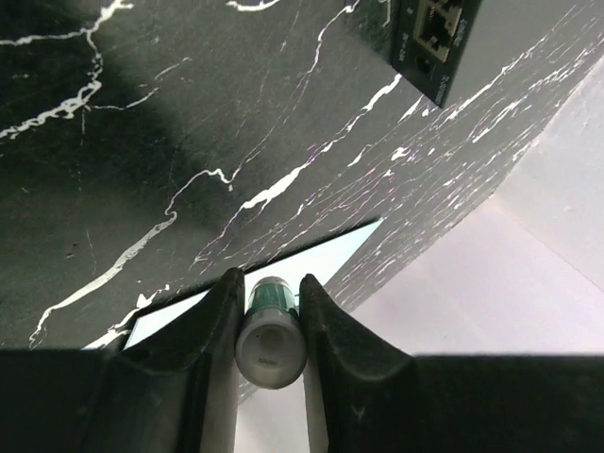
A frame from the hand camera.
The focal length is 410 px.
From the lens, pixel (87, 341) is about 15.4 cm away.
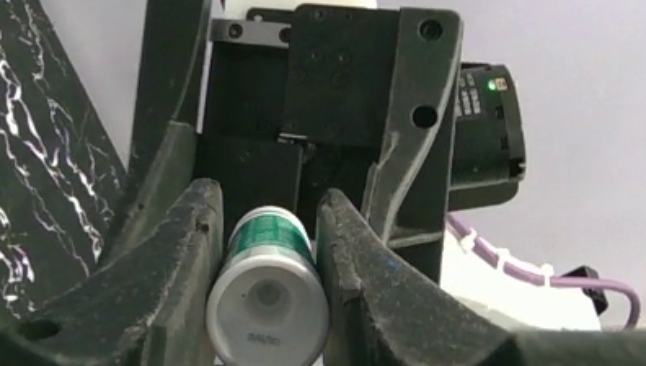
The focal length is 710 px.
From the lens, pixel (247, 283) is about 11.2 cm away.
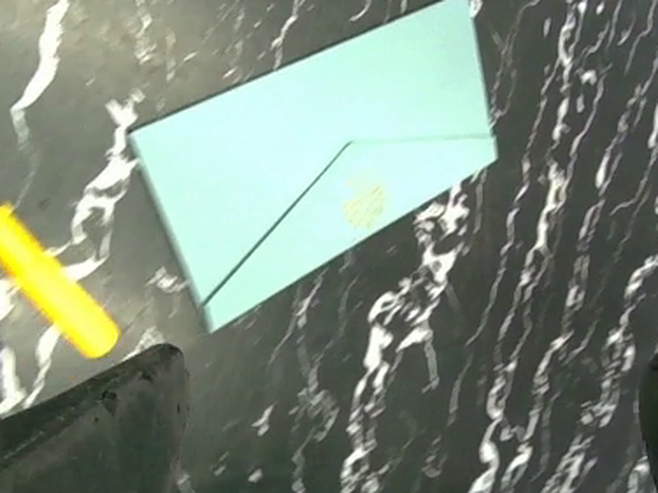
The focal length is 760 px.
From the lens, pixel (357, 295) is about 45.5 cm away.
